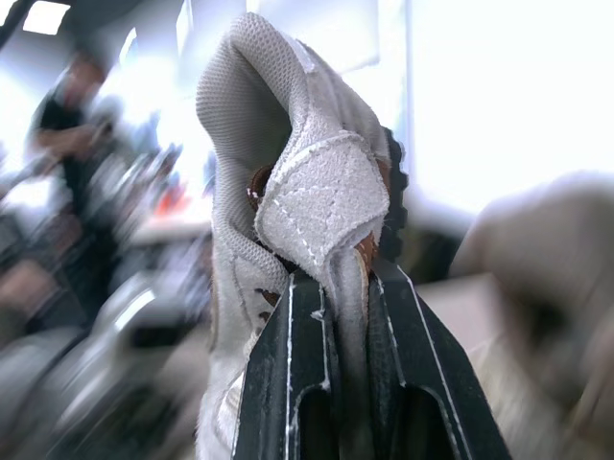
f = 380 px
The range from the camera to pixel [211, 90] is 3.8 inches.
The range from the camera to pixel [389, 365] is 2.5 inches.
The range from the camera to pixel [293, 253] is 3.1 inches.
The range from the camera to pixel [304, 287] is 2.9 inches.
The range from the camera to pixel [385, 377] is 2.5 inches.
